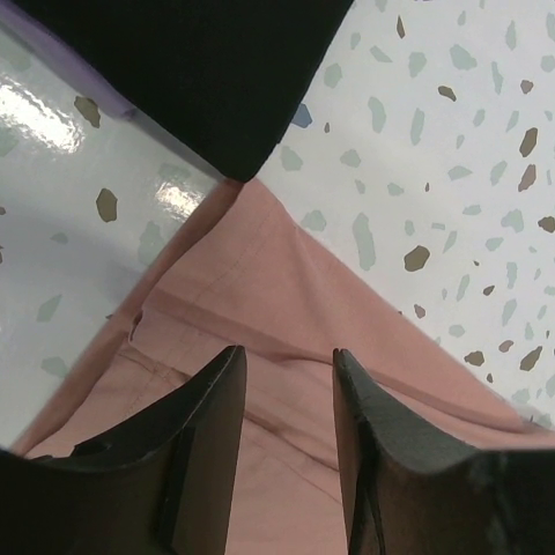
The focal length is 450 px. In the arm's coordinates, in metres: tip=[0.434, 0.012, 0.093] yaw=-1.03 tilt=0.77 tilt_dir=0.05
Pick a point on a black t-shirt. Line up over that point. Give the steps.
Black t-shirt: pixel (190, 58)
Going straight down, the gripper lands at: (226, 306)
Error right in the picture: about -0.020 m
Error up in the picture: about 0.101 m
Picture right, in the arm's axes = (cos(yaw), sin(yaw)) = (cos(-1.03), sin(-1.03)) = (0.515, -0.857)
Picture up, in the arm's axes = (-sin(yaw), cos(yaw)) = (0.857, 0.515)
Move = error right * picture right + error up * picture up = -0.020 * (0.515, -0.857) + 0.101 * (0.857, 0.515) = (0.076, 0.069) m
New position = tip + move = (0.434, 0.012) + (0.076, 0.069) = (0.510, 0.081) m
Length of the move = sqrt(0.076^2 + 0.069^2) = 0.103 m
Lined up before moving (within 0.02 m)? 0.103 >= 0.02, so no
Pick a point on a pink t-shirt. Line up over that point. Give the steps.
Pink t-shirt: pixel (282, 272)
Going straight down, the gripper lands at: (226, 306)
Error right in the picture: about 0.028 m
Error up in the picture: about 0.015 m
Picture right, in the arm's axes = (cos(yaw), sin(yaw)) = (cos(-1.03), sin(-1.03)) = (0.515, -0.857)
Picture up, in the arm's axes = (-sin(yaw), cos(yaw)) = (0.857, 0.515)
Move = error right * picture right + error up * picture up = 0.028 * (0.515, -0.857) + 0.015 * (0.857, 0.515) = (0.027, -0.016) m
New position = tip + move = (0.434, 0.012) + (0.027, -0.016) = (0.461, -0.004) m
Length of the move = sqrt(0.027^2 + (-0.016)^2) = 0.031 m
Lined up before moving (within 0.02 m)? 0.031 >= 0.02, so no
